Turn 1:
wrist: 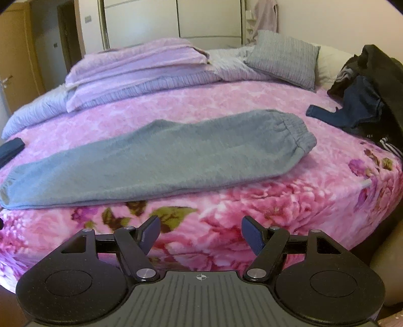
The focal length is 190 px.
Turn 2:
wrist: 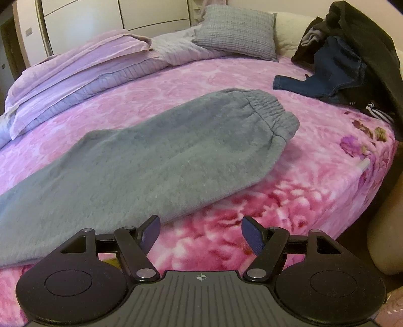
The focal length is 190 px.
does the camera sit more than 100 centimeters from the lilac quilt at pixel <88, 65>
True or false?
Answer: False.
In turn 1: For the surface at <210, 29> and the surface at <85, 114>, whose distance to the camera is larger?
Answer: Of the surface at <210, 29> and the surface at <85, 114>, the more remote from the camera is the surface at <210, 29>.
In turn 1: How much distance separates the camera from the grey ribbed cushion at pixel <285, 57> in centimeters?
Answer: The distance from the camera to the grey ribbed cushion at pixel <285, 57> is 81.8 centimeters.
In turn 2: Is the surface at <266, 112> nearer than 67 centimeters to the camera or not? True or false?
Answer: True.
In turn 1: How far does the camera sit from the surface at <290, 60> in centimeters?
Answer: The z-distance from the camera to the surface at <290, 60> is 81.1 centimeters.
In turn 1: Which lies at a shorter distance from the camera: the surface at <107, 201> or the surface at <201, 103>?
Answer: Comparing the surface at <107, 201> with the surface at <201, 103>, the nearer to the camera is the surface at <107, 201>.
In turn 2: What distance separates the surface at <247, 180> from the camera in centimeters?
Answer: The distance from the camera to the surface at <247, 180> is 24.3 centimeters.
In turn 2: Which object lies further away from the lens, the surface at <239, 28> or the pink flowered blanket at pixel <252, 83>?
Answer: Measured from the camera, the farther of the surface at <239, 28> and the pink flowered blanket at pixel <252, 83> is the surface at <239, 28>.
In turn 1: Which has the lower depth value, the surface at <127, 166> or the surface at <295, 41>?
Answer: Of the surface at <127, 166> and the surface at <295, 41>, the lower depth value goes to the surface at <127, 166>.
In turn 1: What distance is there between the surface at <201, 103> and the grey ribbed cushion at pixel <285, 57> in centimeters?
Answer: The actual distance between the surface at <201, 103> and the grey ribbed cushion at pixel <285, 57> is close to 60.0 centimeters.
